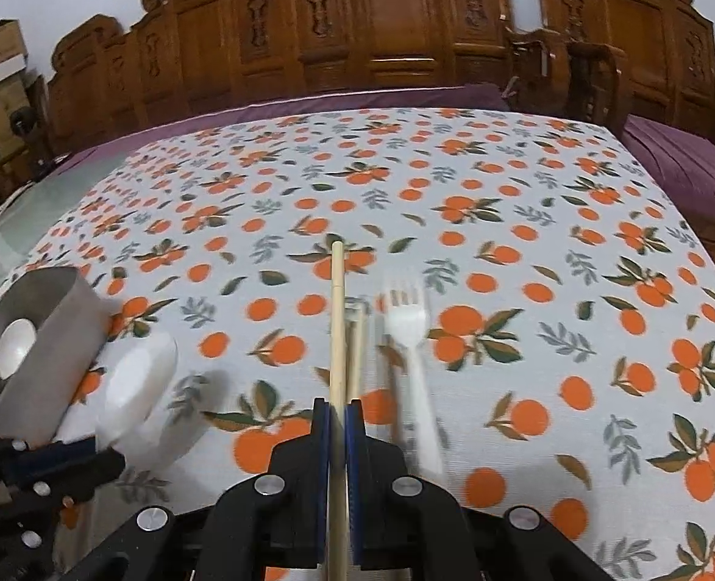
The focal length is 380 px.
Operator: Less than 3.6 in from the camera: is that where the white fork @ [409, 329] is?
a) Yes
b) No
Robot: b
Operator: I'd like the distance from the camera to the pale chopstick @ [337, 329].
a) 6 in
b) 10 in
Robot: a
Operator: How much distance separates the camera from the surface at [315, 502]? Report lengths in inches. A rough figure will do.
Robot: 3 in.
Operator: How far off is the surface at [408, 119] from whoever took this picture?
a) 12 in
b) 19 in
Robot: b
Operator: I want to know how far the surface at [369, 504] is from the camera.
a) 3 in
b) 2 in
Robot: a
